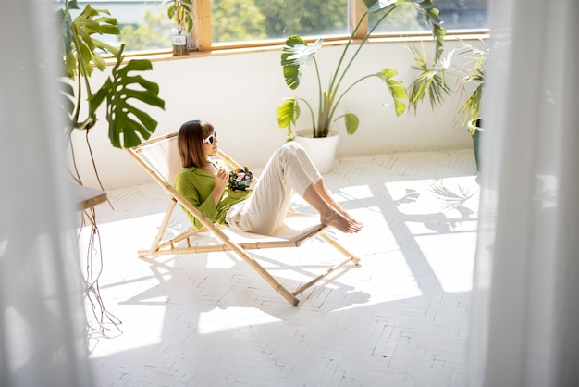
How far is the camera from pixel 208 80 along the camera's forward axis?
6.04 m

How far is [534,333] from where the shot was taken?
2754mm

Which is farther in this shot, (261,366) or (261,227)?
(261,227)

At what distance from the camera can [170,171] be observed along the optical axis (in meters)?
4.52

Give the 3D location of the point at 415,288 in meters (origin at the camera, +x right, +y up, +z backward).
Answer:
(0.71, -0.53, -4.22)

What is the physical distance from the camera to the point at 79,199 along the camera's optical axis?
2980mm

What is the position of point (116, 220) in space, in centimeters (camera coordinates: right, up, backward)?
(-124, -19, -536)

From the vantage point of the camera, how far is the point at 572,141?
254 centimetres

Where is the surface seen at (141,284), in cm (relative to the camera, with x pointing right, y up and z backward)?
(-87, -53, -439)

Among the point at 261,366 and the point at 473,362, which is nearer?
the point at 473,362

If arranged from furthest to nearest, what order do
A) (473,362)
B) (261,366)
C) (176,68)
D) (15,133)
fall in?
(176,68) → (261,366) → (473,362) → (15,133)

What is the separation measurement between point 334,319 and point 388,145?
10.2 feet

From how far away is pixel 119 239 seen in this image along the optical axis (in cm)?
504

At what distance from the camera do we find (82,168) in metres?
5.82

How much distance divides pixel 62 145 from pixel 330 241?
7.73 feet

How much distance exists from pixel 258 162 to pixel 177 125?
82 cm

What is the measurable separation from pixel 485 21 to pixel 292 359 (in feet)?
13.7

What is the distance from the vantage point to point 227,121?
6223 mm

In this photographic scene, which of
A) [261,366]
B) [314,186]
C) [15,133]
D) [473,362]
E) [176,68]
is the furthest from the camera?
[176,68]

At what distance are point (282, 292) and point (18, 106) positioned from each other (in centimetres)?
210

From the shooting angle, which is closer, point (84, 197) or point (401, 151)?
point (84, 197)

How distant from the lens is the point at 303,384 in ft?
10.9

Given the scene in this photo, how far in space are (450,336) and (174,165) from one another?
6.33 feet
